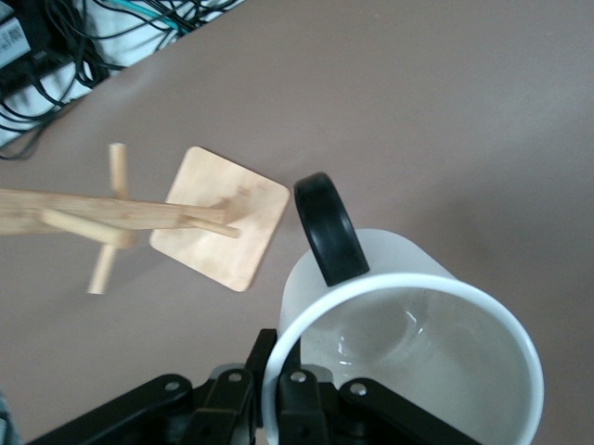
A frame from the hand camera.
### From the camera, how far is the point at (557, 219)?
roughly 445 millimetres

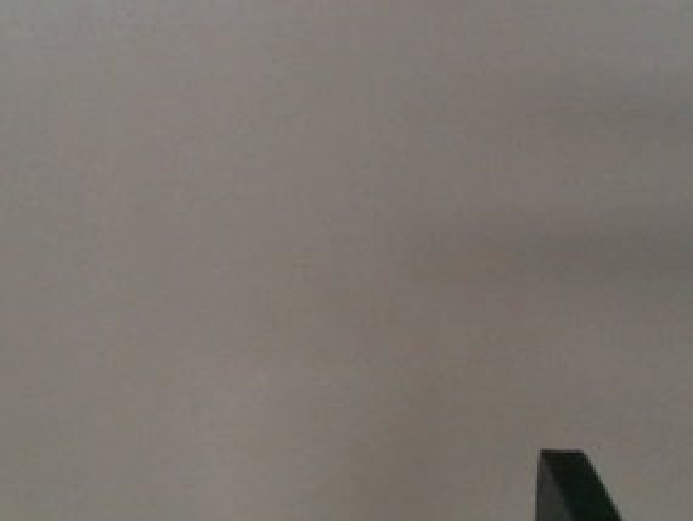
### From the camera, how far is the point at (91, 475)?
roughly 698 millimetres

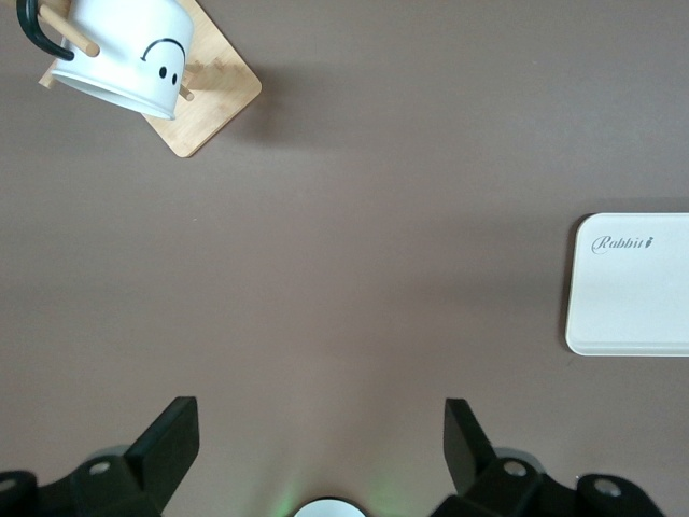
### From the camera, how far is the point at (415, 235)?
roughly 625 millimetres

